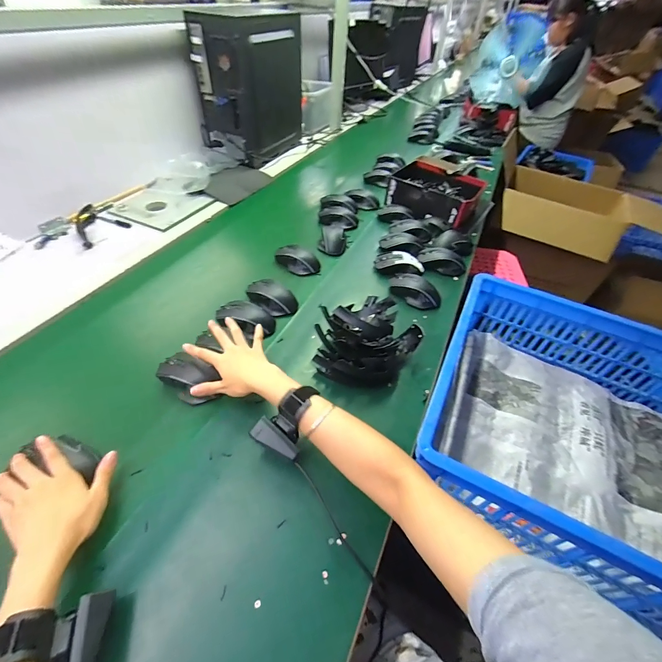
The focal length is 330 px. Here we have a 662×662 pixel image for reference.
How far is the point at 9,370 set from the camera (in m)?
0.553

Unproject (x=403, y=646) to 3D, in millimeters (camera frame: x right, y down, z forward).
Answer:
(106, 460, 480)

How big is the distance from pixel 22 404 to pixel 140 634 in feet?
1.466

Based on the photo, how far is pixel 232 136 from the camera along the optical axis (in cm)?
105.1

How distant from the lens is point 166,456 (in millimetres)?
468

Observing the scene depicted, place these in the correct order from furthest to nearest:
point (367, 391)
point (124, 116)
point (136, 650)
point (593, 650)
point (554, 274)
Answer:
1. point (554, 274)
2. point (124, 116)
3. point (367, 391)
4. point (136, 650)
5. point (593, 650)

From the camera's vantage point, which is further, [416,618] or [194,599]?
[416,618]

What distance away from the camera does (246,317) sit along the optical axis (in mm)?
618

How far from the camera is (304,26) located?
1.479 m

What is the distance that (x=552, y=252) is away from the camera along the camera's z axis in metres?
1.570

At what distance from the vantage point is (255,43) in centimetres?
92.5

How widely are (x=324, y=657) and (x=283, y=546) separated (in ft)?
0.361

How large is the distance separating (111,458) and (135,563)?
131 millimetres

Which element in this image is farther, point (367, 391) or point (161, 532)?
point (367, 391)

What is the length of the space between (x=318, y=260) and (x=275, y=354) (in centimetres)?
30.5

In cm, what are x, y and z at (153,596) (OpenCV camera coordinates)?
(-19.5, 29.1, 36.1)

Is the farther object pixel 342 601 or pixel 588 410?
pixel 588 410

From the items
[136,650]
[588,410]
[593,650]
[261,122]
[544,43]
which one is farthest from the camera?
[544,43]

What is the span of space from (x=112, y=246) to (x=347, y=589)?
0.851 m

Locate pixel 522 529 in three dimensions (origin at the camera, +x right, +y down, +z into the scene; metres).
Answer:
(0.266, 0.275, 0.457)

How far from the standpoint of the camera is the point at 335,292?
0.711m

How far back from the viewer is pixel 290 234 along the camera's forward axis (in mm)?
1005

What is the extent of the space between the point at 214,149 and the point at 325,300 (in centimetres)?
80.5
